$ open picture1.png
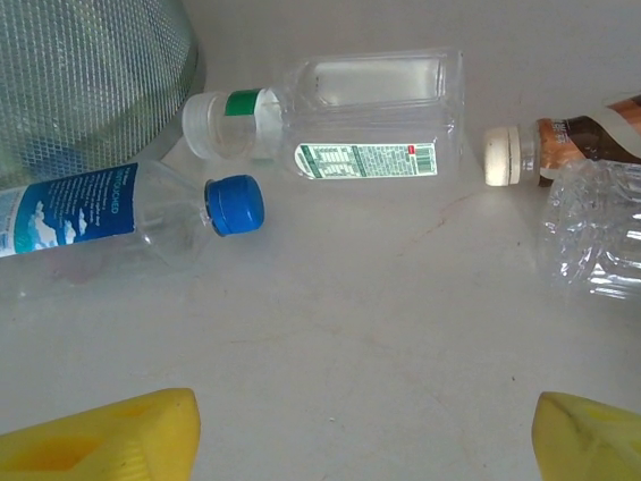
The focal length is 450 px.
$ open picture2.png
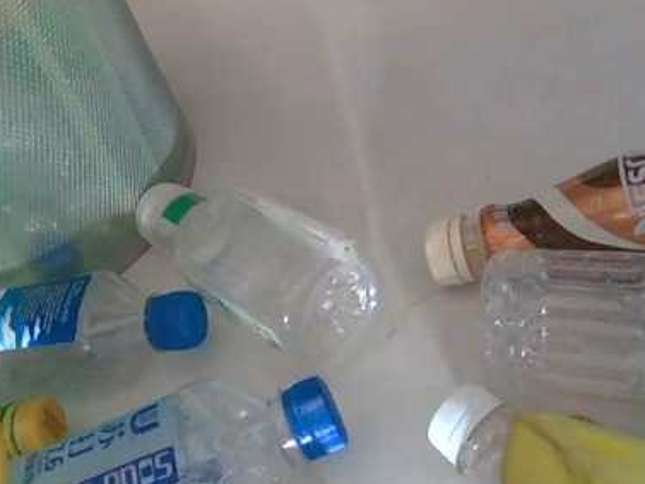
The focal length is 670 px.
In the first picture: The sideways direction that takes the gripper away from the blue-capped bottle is right.
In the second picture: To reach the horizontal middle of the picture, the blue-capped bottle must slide right.
